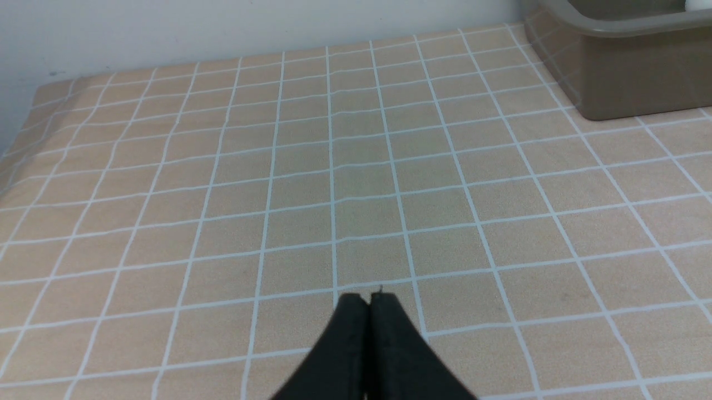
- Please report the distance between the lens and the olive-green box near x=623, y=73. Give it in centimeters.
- Roughly 34.8 cm.
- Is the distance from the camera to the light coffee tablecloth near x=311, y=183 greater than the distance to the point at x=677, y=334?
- yes
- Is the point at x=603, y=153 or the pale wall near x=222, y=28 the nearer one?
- The point at x=603, y=153 is nearer the lens.
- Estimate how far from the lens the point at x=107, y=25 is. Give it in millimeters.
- 533 mm.
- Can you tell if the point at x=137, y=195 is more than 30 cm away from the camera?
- yes
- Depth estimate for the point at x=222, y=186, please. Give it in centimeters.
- 38.5 cm from the camera.
